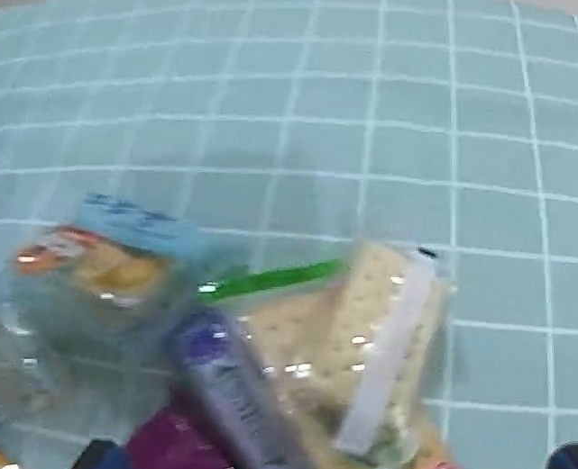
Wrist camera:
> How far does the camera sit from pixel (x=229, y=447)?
20.6 cm
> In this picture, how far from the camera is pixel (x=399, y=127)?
29.6 cm
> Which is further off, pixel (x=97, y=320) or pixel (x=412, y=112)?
pixel (x=412, y=112)
